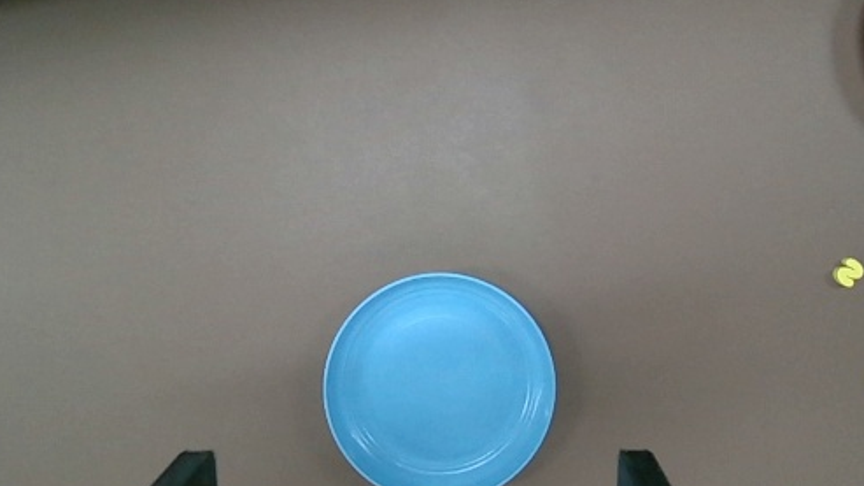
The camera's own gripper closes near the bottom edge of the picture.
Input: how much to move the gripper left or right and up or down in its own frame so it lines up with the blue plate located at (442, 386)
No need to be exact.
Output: left: 1cm; down: 13cm
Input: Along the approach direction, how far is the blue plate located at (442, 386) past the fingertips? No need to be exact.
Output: 42cm
